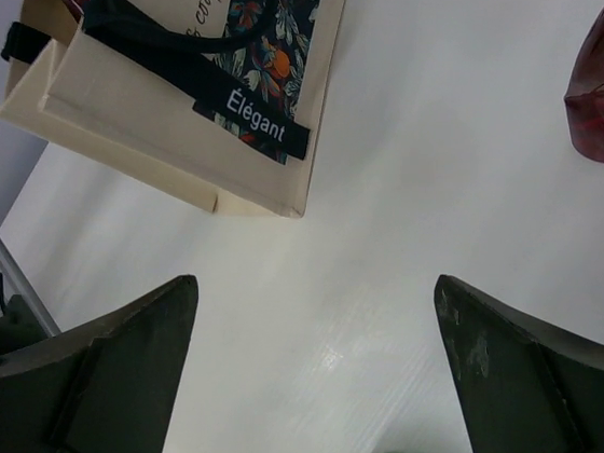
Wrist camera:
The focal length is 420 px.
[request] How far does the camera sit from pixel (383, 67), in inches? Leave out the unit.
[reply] 18.4
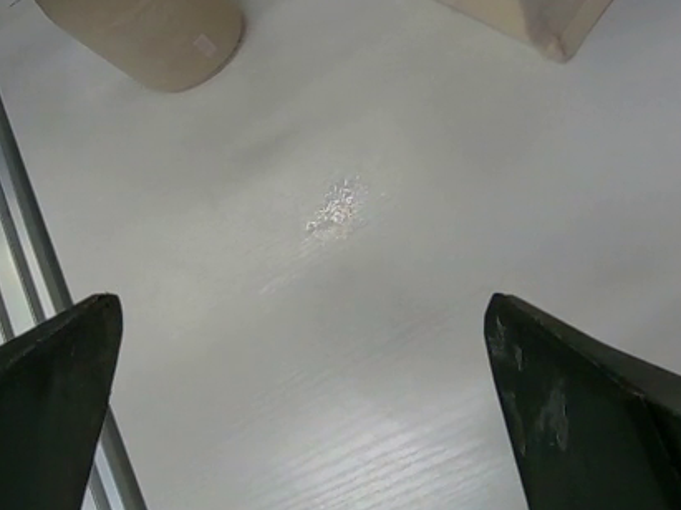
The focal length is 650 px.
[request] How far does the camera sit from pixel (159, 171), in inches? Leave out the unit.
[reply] 17.2
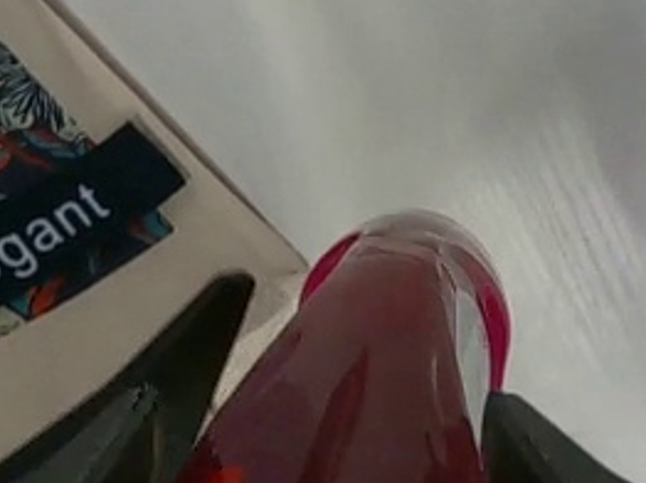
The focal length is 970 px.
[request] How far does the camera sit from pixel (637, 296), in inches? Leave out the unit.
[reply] 11.7
